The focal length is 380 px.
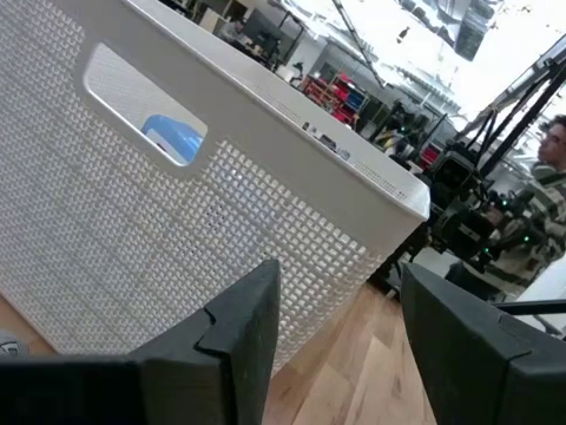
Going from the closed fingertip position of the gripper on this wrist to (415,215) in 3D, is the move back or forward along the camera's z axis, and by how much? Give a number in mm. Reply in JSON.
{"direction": "forward", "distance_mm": 52}

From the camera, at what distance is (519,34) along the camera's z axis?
174.81 inches

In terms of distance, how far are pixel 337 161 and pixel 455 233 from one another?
0.439 meters

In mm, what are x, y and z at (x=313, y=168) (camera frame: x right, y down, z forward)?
(14, -20, 170)

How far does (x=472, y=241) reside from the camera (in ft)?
1.765

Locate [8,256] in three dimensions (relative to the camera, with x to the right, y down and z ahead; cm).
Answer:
(-18.3, 3.0, 26.8)

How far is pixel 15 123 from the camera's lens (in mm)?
240

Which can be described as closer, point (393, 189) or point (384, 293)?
point (393, 189)

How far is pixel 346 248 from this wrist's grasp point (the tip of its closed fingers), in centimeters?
6.3

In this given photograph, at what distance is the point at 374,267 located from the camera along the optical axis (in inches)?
6.96

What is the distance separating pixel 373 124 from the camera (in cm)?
509.6

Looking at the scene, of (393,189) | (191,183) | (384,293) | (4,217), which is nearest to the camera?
(191,183)

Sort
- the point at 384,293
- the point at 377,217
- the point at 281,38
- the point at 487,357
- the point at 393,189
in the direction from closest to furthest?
the point at 487,357
the point at 377,217
the point at 393,189
the point at 384,293
the point at 281,38

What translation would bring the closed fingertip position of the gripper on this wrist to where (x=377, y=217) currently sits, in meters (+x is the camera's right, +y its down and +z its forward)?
(0.023, -0.018, 0.054)

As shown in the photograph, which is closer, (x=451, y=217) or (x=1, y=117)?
(x=1, y=117)

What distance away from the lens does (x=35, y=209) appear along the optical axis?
248 mm

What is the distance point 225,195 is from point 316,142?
0.175ft

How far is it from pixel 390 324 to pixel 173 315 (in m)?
0.483

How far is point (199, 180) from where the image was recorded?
0.195 meters

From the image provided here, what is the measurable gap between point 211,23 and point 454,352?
179.79 inches

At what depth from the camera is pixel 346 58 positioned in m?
5.145

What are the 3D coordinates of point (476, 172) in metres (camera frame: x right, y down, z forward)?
(0.296, -0.060, 0.560)

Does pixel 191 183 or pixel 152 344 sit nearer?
pixel 152 344

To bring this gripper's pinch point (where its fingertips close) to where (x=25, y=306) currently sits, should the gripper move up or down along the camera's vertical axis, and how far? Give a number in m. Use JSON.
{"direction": "down", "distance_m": 0.044}

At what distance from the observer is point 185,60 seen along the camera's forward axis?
18.4 centimetres

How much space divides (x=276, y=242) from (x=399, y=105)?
5.276m

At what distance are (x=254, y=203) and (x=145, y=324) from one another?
10.5cm
